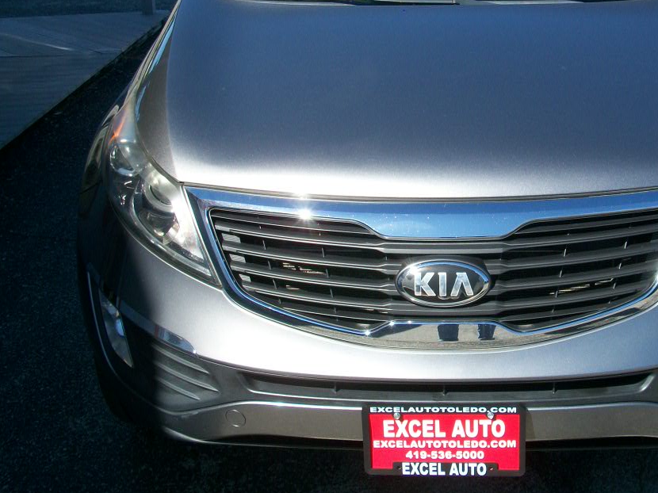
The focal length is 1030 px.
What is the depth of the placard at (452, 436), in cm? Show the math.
Endpoints: (363, 440), (524, 440)
Physical size ~ 31.3 cm
Apparent size = 524 - 363 = 161 px
Distance from the camera = focal length * physical size / apparent size = 1030 * 31.3 / 161 = 200.2 cm
